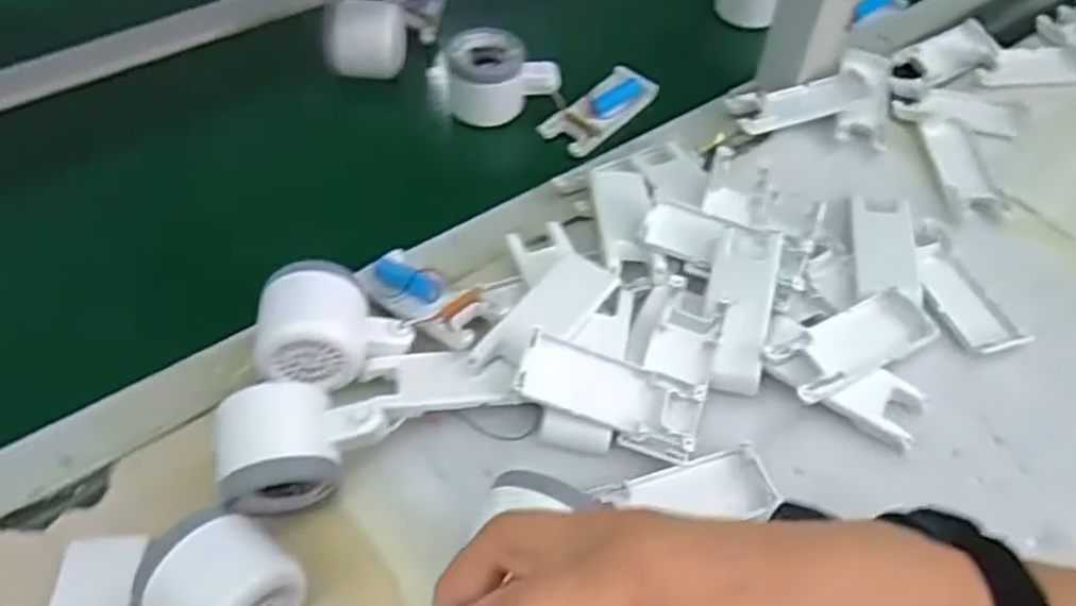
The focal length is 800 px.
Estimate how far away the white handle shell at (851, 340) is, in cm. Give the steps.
Opposite edges: (770, 375), (911, 300)
Real span ~ 9.5 cm
Span in the image = sqrt((911 - 770)**2 + (375 - 300)**2) = 160 px
Distance from the camera = focal length * real span / span in the image = 800 * 9.5 / 160 = 47.5 cm
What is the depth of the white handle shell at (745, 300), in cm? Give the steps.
Opposite edges: (751, 230), (723, 392)
Real span ~ 9.9 cm
Span in the image = sqrt((751 - 723)**2 + (392 - 230)**2) = 164 px
Distance from the camera = focal length * real span / span in the image = 800 * 9.9 / 164 = 48.3 cm
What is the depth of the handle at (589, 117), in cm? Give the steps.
Opposite edges: (545, 139), (631, 69)
Real span ~ 8.7 cm
Span in the image = sqrt((631 - 545)**2 + (139 - 69)**2) = 111 px
Distance from the camera = focal length * real span / span in the image = 800 * 8.7 / 111 = 62.7 cm
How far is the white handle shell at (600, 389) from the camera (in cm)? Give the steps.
Opposite edges: (519, 368), (697, 427)
Real span ~ 10.5 cm
Span in the image = sqrt((697 - 519)**2 + (427 - 368)**2) = 188 px
Distance from the camera = focal length * real span / span in the image = 800 * 10.5 / 188 = 44.7 cm
